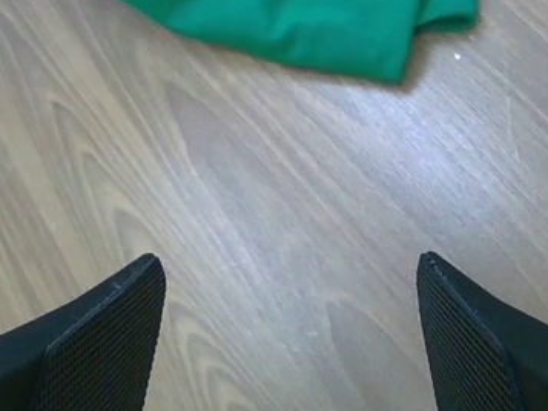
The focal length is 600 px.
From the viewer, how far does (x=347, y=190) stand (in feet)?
0.944

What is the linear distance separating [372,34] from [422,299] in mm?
182

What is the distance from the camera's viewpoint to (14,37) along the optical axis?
410mm

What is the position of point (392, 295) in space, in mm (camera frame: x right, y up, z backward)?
(53, -40, -269)

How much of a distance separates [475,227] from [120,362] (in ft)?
0.605

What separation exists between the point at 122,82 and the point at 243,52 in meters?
0.081

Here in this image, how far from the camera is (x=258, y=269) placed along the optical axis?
0.300 meters

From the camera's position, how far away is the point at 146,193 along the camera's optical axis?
338 mm

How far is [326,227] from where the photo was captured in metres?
0.289

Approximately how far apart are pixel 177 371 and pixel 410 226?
138mm

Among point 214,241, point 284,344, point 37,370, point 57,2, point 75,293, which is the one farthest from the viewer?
point 57,2

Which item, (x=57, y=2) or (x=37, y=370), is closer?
(x=37, y=370)

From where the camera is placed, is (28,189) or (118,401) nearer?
(118,401)

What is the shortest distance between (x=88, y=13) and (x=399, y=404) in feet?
0.976

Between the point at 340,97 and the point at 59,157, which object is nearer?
the point at 340,97

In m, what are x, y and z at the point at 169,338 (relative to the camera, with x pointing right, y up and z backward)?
(-0.053, -0.068, -0.314)

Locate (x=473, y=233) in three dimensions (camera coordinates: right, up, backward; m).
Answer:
(0.087, -0.012, -0.259)

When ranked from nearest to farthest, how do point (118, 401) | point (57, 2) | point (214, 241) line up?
point (118, 401), point (214, 241), point (57, 2)

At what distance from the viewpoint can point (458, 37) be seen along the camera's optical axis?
0.914 feet

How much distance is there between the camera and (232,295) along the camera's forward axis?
303 millimetres

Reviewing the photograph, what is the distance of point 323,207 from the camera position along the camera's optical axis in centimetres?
29.2

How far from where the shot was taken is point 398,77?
28.4cm

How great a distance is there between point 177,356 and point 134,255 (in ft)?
0.199
